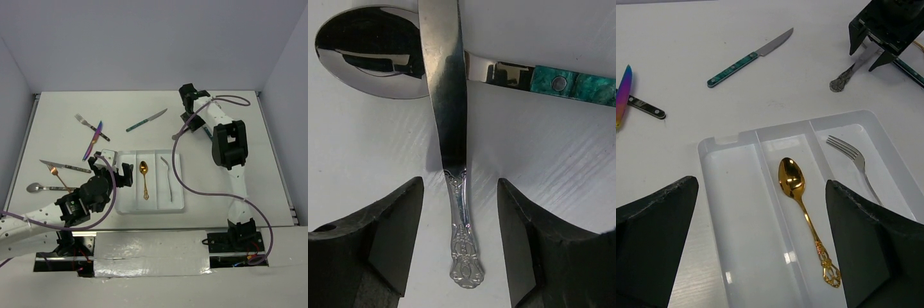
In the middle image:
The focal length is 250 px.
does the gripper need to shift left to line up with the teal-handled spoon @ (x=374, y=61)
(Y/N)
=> Y
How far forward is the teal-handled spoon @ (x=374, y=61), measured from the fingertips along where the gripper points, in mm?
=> Something like 22 millimetres.
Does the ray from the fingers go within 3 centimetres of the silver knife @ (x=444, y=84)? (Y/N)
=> N
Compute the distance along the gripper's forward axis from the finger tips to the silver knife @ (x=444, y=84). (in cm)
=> 2.1 centimetres more.
